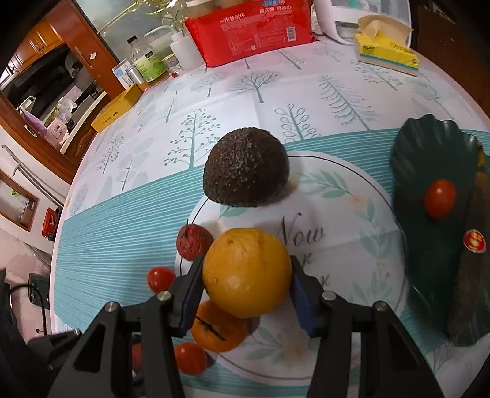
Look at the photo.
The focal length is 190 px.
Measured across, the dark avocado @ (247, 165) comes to 6 cm.
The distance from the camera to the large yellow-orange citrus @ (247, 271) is 8 cm.
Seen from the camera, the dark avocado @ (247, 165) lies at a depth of 12 cm.
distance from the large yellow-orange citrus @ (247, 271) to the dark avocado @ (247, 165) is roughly 6 cm
